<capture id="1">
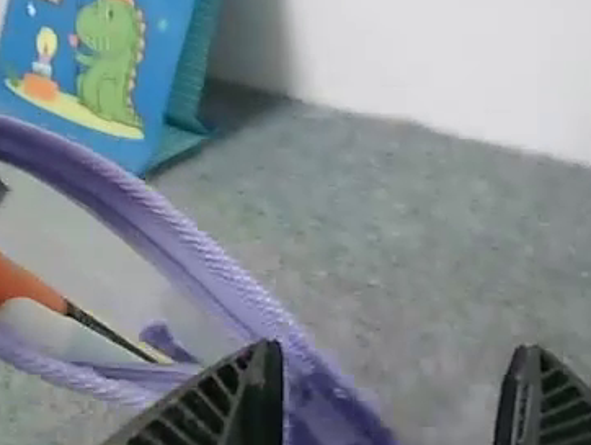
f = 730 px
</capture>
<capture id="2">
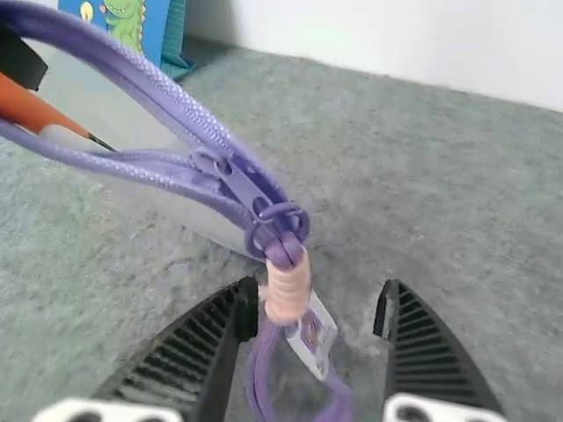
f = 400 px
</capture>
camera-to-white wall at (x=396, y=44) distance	448 mm
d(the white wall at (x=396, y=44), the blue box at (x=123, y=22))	330 mm
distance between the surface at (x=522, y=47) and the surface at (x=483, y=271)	241 mm
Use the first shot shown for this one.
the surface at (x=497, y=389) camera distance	346 mm
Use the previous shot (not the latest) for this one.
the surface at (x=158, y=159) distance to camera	541 mm
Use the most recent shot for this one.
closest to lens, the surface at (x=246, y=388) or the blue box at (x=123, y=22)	The surface at (x=246, y=388)
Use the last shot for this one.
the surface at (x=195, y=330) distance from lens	102 mm
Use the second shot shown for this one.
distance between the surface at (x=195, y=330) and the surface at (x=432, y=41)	424 mm
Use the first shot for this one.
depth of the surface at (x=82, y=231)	500 mm
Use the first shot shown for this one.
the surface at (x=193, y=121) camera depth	557 mm
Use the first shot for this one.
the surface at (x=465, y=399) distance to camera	345 mm
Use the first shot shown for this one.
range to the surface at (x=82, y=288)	451 mm
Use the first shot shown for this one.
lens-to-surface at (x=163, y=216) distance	153 mm
